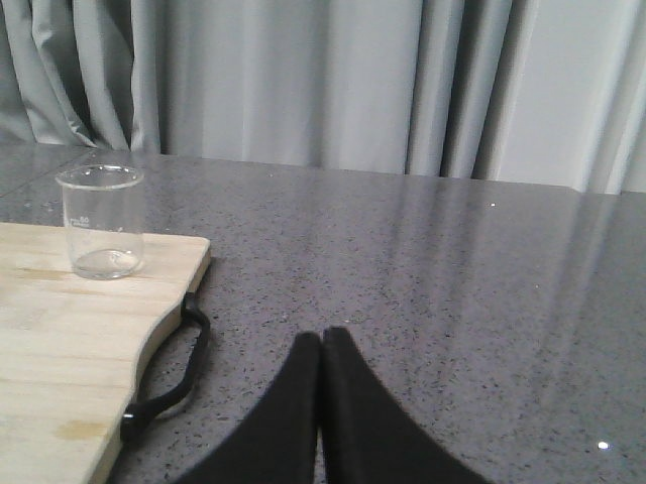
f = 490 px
(1) camera distance: the spot at (x=142, y=452) less than the black handle at pixel (x=201, y=355)?
Solution: yes
(2) What's the distance to the spot at (x=273, y=94) from the camera position (cm)? No need to be exact.
Solution: From the lens, the spot at (x=273, y=94) is about 66 cm away.
(3) Please tell me whether the spot at (x=165, y=280) or the spot at (x=45, y=144) is farther from the camera.
Solution: Between the spot at (x=165, y=280) and the spot at (x=45, y=144), the one lying at greater depth is the spot at (x=45, y=144).
(4) What's farther from the viewpoint: the spot at (x=459, y=362) or the spot at (x=630, y=50)?
Solution: Of the spot at (x=459, y=362) and the spot at (x=630, y=50), the camera is farther from the spot at (x=630, y=50).
